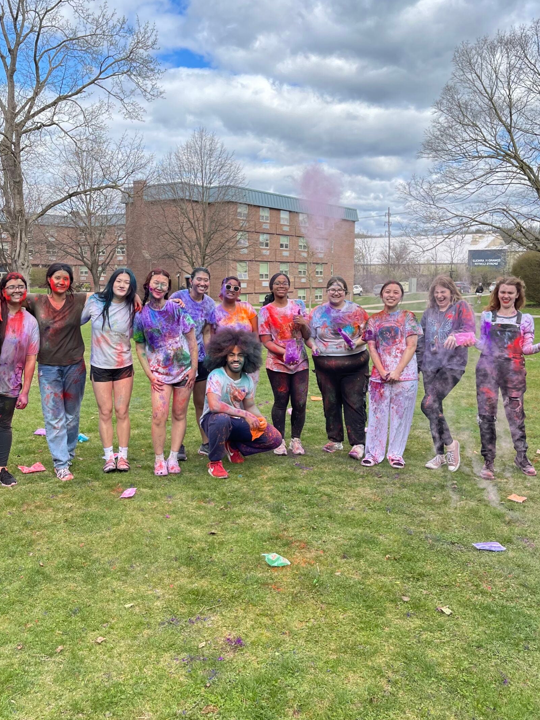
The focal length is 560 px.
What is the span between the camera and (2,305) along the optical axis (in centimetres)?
455

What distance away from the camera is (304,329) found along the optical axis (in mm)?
5647

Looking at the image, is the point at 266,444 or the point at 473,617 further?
the point at 266,444

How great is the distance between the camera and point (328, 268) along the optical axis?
53730 millimetres

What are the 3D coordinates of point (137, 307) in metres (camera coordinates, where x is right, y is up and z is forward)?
(-1.20, 0.48, 5.05)

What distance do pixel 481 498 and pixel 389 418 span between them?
118cm

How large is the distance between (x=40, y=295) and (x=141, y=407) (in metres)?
3.70

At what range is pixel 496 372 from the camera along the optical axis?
5220mm

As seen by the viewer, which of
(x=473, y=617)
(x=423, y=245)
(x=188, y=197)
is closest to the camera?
(x=473, y=617)

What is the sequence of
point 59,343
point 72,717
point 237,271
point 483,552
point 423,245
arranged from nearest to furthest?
point 72,717 < point 483,552 < point 59,343 < point 423,245 < point 237,271

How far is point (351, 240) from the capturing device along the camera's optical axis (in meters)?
49.1

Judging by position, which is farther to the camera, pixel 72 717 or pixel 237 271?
pixel 237 271

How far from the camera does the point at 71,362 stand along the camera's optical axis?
495 cm

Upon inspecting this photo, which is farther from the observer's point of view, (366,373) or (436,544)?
(366,373)

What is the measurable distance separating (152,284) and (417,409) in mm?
4966

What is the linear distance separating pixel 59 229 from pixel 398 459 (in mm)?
37049

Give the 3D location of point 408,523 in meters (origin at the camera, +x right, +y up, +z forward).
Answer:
(1.01, -1.20, 4.21)

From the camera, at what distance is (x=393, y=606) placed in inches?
123

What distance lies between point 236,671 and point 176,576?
0.93 meters

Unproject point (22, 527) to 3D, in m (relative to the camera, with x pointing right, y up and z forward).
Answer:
(-1.78, -1.21, 4.03)

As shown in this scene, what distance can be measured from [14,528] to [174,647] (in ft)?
6.17

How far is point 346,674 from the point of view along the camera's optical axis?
258 centimetres

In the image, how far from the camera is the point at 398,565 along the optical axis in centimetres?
358
